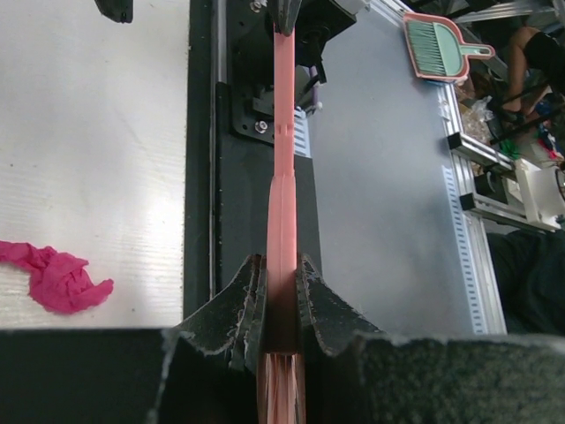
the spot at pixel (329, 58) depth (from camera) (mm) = 566
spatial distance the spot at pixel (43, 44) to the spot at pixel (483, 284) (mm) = 706
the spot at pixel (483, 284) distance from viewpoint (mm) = 668
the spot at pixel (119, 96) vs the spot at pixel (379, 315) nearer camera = spot at pixel (119, 96)
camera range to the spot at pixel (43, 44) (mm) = 313
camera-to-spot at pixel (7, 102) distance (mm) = 285
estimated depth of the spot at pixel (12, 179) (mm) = 272
